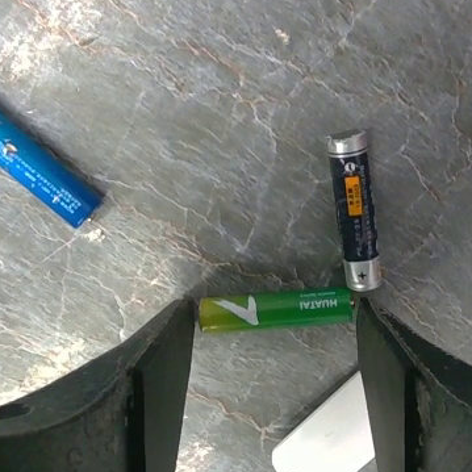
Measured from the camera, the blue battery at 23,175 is 127 mm away.
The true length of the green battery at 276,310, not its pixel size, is 44 mm.
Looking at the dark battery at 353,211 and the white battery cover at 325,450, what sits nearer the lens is the dark battery.
